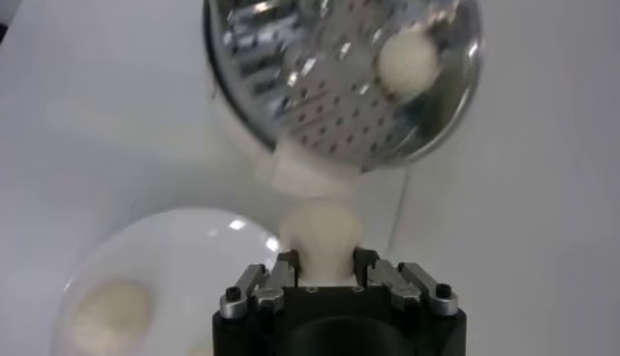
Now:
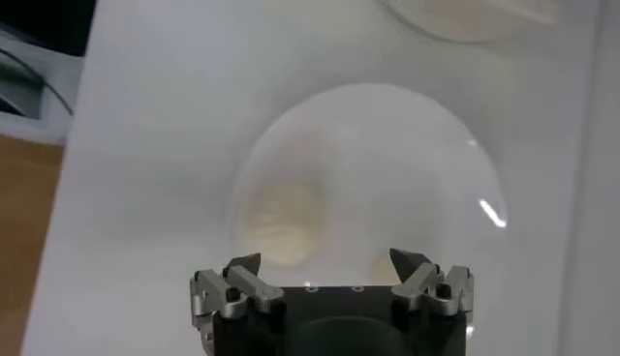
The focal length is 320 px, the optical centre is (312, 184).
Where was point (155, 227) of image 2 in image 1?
out of view
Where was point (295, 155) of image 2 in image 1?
[135, 257]
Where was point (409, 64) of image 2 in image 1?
[249, 185]
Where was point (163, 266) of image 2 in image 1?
out of view
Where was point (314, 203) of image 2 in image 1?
[147, 296]
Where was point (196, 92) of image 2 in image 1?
[53, 198]
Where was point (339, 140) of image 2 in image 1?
[176, 246]
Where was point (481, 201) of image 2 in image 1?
hidden
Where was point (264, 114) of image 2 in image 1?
[115, 220]
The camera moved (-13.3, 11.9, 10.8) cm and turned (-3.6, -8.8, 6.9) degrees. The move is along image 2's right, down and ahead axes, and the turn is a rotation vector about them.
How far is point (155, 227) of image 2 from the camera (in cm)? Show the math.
In image 1: out of view, so can't triangulate
Depth ≈ 31.3 cm
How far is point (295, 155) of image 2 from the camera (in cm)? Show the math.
In image 1: (135, 257)
Lens distortion: small
Corrected for the turn = (135, 257) rotated by (3.6, 8.8, -6.9) degrees = (204, 248)
Disparity in y = 248 - 155 = 93 px
Pixels from centre = 248 - 184 = 64 px
Depth = (focal length × move down - pixels from centre × move ahead) / disparity = (320 × 11.9 - 64 × 10.8) / 93 = (3808 - 691.2) / 93 = 3116.8 / 93 = 33.5 cm
